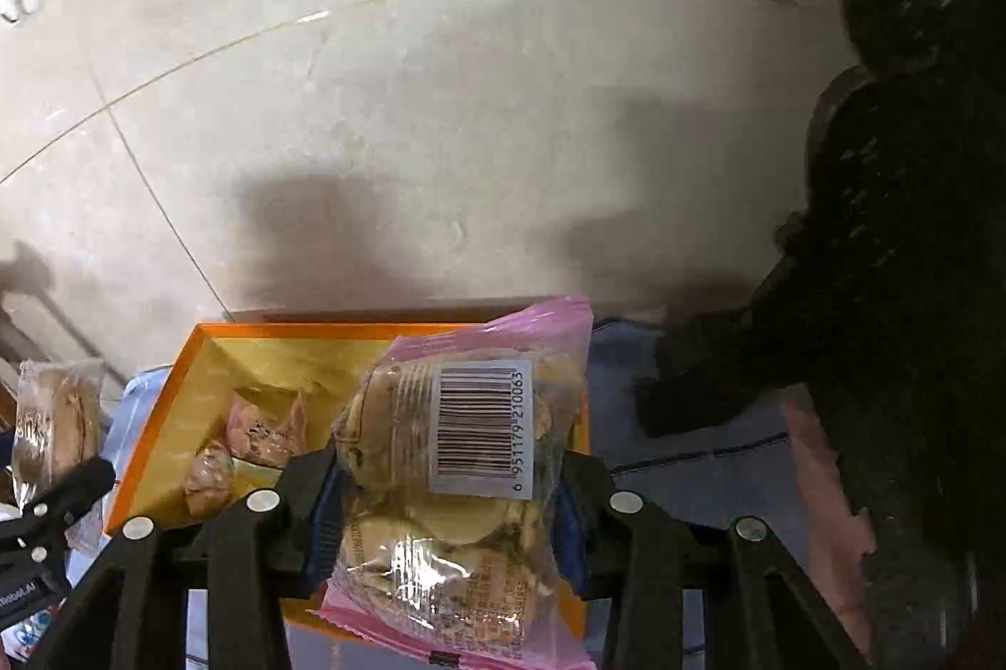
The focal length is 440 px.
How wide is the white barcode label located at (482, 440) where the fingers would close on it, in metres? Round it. I'd say 0.02 metres.
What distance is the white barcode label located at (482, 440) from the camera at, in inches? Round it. The camera is 4 inches from the white barcode label located at (482, 440).
